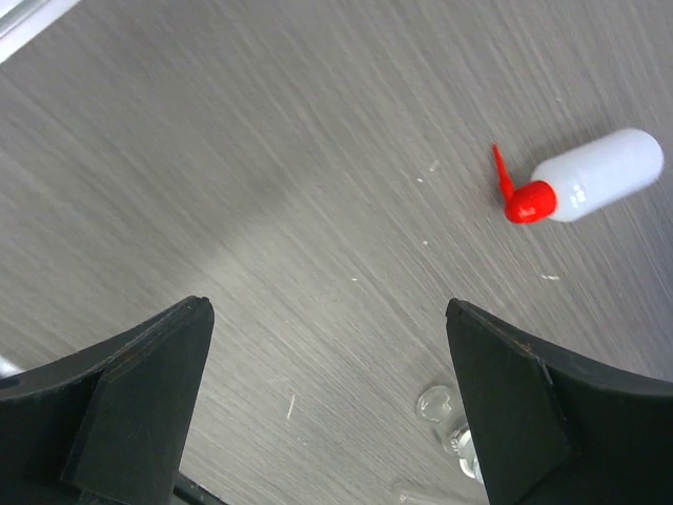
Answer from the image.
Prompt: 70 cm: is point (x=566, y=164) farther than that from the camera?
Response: no

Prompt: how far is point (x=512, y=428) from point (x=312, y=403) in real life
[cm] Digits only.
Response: 29.3

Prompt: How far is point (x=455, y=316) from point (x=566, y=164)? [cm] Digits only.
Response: 28.4

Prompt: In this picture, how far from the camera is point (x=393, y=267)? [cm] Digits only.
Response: 36.5

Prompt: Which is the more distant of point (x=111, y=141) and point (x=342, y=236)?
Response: point (x=342, y=236)

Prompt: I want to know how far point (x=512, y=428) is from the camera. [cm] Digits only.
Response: 9.6

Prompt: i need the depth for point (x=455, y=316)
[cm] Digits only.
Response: 13.9

